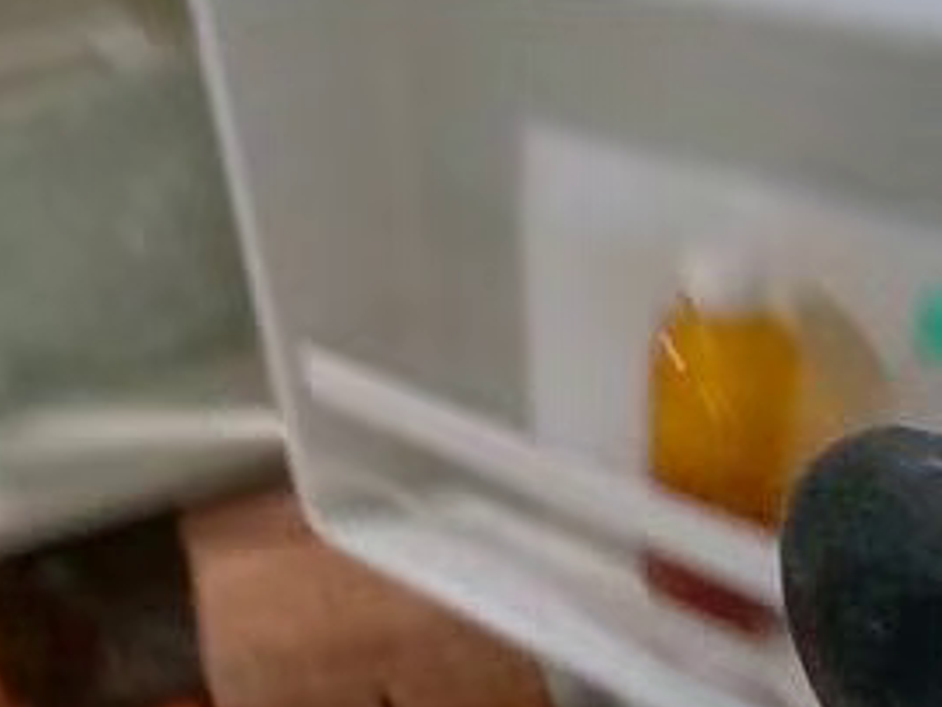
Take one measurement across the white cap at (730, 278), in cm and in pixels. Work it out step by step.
Actual size ≈ 3.6 cm
Endpoints: (681, 278), (768, 278)
Size in the image = 768 - 681 = 87 px
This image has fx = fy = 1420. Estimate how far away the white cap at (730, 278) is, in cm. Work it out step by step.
Distance = focal length × actual size / size in the image = 1420 × 3.6 / 87 = 58.8 cm
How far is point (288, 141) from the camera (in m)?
0.588
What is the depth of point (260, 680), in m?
0.839
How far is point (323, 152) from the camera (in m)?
0.596
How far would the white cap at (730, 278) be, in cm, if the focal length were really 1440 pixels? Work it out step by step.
Distance = focal length × actual size / size in the image = 1440 × 3.6 / 87 = 59.6 cm
